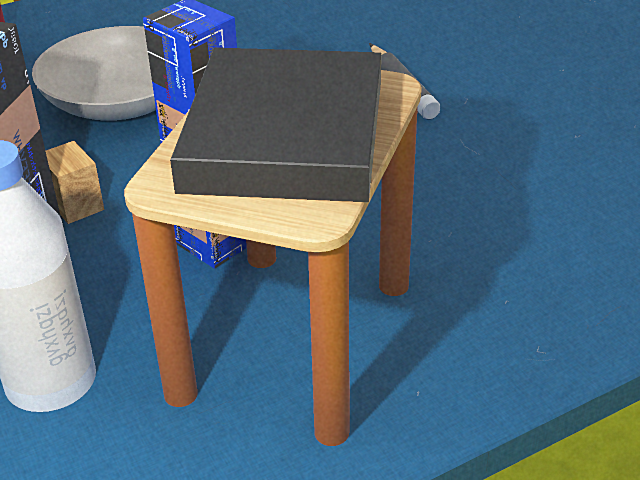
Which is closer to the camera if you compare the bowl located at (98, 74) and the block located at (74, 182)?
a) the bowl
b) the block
b
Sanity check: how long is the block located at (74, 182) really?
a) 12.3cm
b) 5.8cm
b
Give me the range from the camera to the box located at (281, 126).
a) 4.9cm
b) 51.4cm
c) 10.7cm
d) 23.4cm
b
